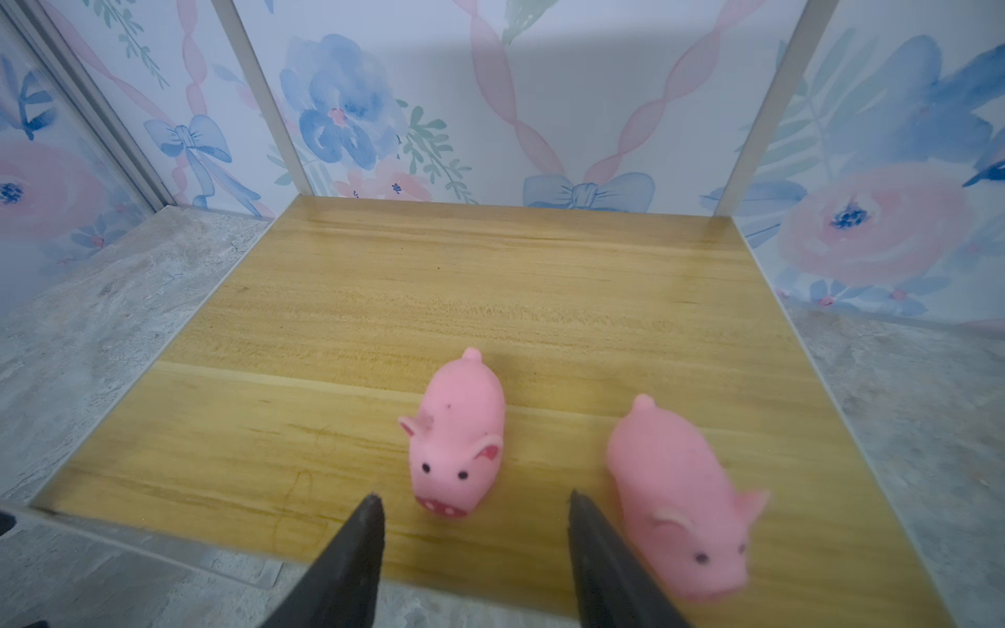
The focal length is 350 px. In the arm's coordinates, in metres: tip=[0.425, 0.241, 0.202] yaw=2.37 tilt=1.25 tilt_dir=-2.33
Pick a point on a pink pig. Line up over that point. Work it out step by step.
Pink pig: at (689, 519)
Going straight down, the gripper lands at: (474, 541)
Gap right in the picture ≈ 0.056 m
Gap up in the picture ≈ -0.003 m
Picture right, in the arm's axes = (cos(yaw), sin(yaw)) = (cos(2.37), sin(2.37)) = (-0.717, 0.697)
Picture up, in the arm's axes = (-sin(yaw), cos(yaw)) = (-0.697, -0.717)
Move = gap right × picture right + gap up × picture up = 0.056 × (-0.717, 0.697) + (-0.003) × (-0.697, -0.717) = (-0.038, 0.041) m
New position = tip + move = (0.425, 0.241) + (-0.038, 0.041) = (0.387, 0.282) m
Distance to move = √((-0.038)² + 0.041²) = 0.056 m
Already lined up (within 0.02 m)? 0.056 ≥ 0.02, so no
